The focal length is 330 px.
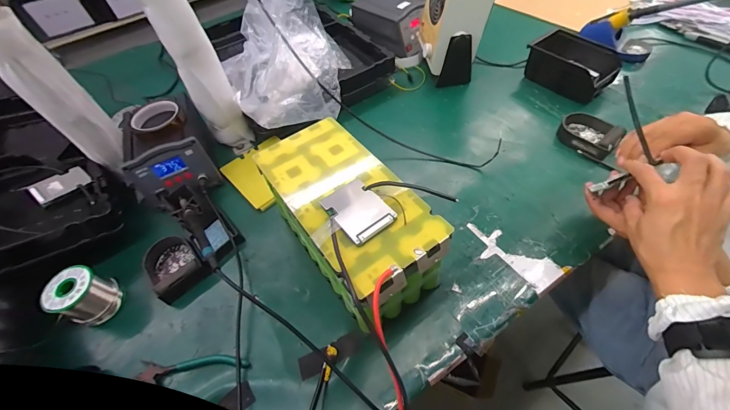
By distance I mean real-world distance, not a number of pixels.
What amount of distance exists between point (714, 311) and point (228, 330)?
548 mm

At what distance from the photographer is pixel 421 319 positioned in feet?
1.51

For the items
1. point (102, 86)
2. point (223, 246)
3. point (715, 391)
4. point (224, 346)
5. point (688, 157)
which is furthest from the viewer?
point (102, 86)

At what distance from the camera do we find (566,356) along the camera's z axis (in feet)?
3.13

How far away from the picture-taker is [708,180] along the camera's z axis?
33.7 cm

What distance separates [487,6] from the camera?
0.63m

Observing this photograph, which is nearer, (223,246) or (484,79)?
(223,246)

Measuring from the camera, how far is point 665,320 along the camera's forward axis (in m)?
0.31

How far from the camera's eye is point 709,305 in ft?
0.94

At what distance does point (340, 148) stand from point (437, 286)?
245mm

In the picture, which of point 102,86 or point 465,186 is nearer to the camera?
point 465,186

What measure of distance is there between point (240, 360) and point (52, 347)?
25.9 centimetres

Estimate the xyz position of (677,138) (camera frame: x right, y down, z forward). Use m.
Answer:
(0.395, -0.084, 0.408)

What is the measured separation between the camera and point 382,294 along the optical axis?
1.146ft

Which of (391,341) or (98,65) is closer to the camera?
(391,341)

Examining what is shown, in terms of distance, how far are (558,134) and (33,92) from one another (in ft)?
2.78

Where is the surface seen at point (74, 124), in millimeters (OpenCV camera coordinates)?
(-440, -123, 507)

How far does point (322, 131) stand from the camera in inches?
19.73

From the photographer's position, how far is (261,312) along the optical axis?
1.615 feet

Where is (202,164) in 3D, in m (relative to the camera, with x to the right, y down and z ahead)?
(-0.296, -0.073, 0.607)

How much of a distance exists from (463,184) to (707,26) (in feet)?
2.65

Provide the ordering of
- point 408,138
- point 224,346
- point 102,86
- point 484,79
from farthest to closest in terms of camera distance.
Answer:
point 102,86
point 484,79
point 408,138
point 224,346

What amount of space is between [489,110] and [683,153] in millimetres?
391
